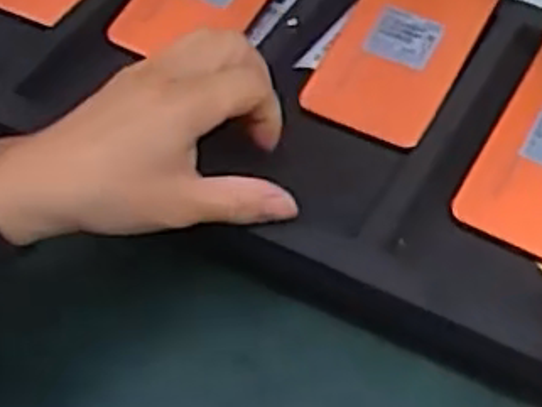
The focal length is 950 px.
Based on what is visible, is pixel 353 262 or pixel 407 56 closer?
pixel 353 262

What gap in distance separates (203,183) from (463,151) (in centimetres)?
14.3

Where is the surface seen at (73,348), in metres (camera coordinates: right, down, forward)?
(-0.098, 0.072, 0.502)

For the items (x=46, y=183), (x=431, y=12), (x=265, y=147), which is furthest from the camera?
(x=431, y=12)

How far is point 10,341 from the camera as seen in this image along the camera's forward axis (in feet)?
1.64

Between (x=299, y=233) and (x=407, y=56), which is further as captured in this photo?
(x=407, y=56)

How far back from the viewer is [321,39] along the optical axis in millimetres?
573

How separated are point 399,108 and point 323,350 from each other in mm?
138

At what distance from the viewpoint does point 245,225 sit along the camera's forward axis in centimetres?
47.4

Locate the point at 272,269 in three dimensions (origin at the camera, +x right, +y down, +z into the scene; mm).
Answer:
(1, 33, 490)

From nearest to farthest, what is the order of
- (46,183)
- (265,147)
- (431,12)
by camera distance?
(46,183)
(265,147)
(431,12)

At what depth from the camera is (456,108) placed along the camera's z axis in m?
0.52

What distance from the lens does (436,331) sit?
0.46m

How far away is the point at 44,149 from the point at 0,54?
0.518ft

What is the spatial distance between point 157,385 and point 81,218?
9.9 cm

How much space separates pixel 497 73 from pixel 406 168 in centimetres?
7.9

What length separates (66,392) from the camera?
0.50 m

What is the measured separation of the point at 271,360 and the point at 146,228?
0.315 ft

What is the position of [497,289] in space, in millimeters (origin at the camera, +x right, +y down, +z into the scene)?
(111, 43, 461)

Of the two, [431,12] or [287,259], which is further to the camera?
[431,12]

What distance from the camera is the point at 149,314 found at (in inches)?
19.90

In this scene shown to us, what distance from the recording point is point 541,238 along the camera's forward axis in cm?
47.3

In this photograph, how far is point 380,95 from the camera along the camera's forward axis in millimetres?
531
